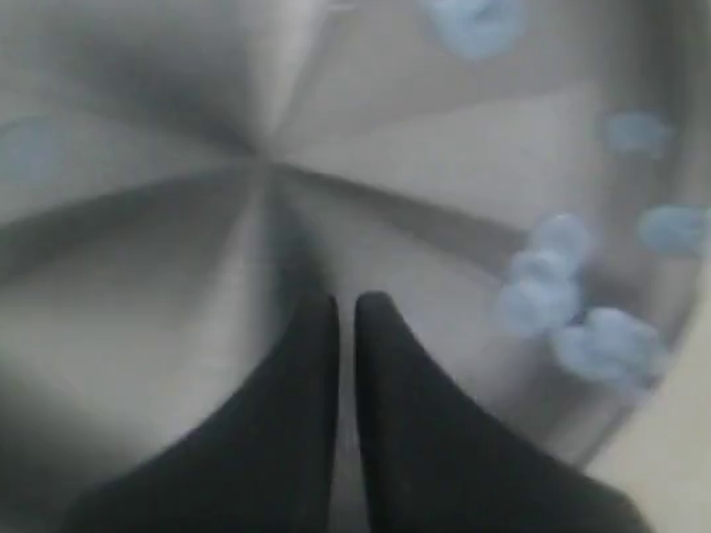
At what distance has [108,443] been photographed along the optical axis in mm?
148

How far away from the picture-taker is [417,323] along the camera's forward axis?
0.157 metres

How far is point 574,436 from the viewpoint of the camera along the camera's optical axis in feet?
0.562

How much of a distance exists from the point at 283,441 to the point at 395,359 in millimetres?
26

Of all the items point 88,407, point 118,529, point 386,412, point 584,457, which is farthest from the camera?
point 584,457

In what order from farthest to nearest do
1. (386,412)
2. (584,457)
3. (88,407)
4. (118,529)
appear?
(584,457) > (88,407) > (386,412) > (118,529)

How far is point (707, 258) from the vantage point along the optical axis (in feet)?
0.554

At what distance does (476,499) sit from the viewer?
59 millimetres

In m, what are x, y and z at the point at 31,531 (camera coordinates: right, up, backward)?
(-0.071, -0.058, -0.149)

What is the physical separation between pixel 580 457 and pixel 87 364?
12.2 cm

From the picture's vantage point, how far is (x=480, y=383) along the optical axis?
0.532 ft

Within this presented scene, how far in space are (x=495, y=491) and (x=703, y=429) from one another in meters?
0.144

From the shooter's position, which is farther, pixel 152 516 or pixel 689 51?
pixel 689 51

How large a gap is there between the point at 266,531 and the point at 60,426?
10.9 cm

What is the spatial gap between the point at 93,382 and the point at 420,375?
8.6 cm

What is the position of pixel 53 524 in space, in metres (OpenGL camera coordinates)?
(-0.067, -0.057, -0.150)

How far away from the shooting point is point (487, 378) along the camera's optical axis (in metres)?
0.162

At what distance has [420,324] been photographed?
15.7cm

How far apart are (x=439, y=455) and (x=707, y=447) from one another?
5.60 inches

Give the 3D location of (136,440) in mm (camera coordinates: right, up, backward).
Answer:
(-49, -38, -149)

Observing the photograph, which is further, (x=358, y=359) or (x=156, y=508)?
(x=358, y=359)

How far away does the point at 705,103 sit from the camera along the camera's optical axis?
15.8 centimetres

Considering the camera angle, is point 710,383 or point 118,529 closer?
point 118,529
